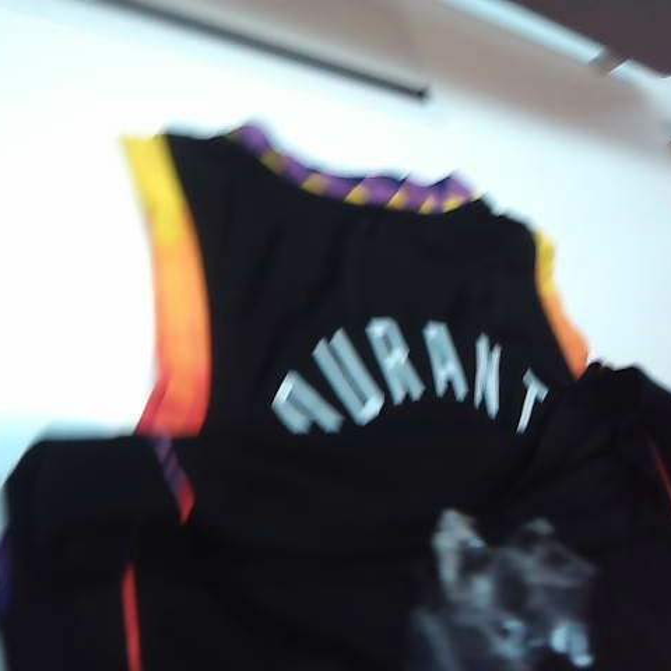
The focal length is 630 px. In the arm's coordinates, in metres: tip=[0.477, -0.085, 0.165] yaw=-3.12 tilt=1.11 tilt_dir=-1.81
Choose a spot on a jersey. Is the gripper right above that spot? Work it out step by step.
Jersey: at (343, 420)
Spot straight below the gripper: (13, 651)
Error right in the picture ~ 0.127 m
Error up in the picture ~ 0.102 m
Picture right, in the arm's axes = (cos(yaw), sin(yaw)) = (cos(-3.12), sin(-3.12)) = (-1.000, -0.022)
Picture up, in the arm's axes = (-sin(yaw), cos(yaw)) = (0.022, -1.000)
Move = error right * picture right + error up * picture up = 0.127 * (-1.000, -0.022) + 0.102 * (0.022, -1.000) = (-0.125, -0.105) m
New position = tip + move = (0.477, -0.085) + (-0.125, -0.105) = (0.352, -0.190) m
Length of the move = sqrt((-0.125)**2 + (-0.105)**2) = 0.163 m
Lined up (within 0.02 m)? 0.163 >= 0.02, so no
